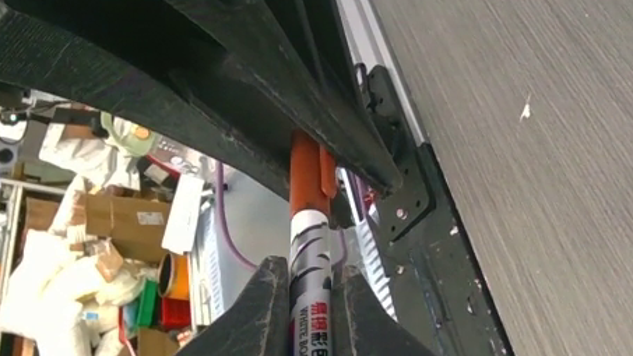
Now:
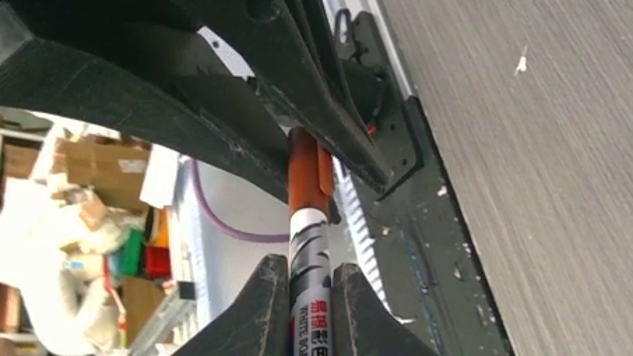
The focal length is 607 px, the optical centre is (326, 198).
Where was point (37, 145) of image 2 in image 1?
[57, 198]
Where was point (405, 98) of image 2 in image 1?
[418, 145]
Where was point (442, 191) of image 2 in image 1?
[454, 231]
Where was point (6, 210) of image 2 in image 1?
[24, 261]
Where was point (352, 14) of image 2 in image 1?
[368, 68]
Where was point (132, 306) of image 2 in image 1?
out of view
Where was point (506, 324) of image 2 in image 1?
[517, 355]
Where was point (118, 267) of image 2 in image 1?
[132, 318]
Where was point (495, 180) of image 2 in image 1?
[503, 219]
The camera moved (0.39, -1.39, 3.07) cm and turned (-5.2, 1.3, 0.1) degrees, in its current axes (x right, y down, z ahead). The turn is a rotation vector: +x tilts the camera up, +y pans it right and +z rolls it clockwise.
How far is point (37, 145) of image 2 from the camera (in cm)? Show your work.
In image 1: (57, 198)
Lens distortion: small
With the camera's turn undone = (57, 198) rotated by (5.2, -1.3, -0.1) degrees = (39, 143)
Shift in x = 39 - 37 = 2 px, too small to triangulate
Depth ~ 394.4 cm
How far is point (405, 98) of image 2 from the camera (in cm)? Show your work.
In image 1: (418, 145)
Lens distortion: small
With the camera's turn undone = (418, 145) rotated by (5.2, -1.3, -0.1) degrees = (405, 89)
Shift in y = 89 - 98 = -9 px, too small to triangulate
Depth ~ 55.6 cm
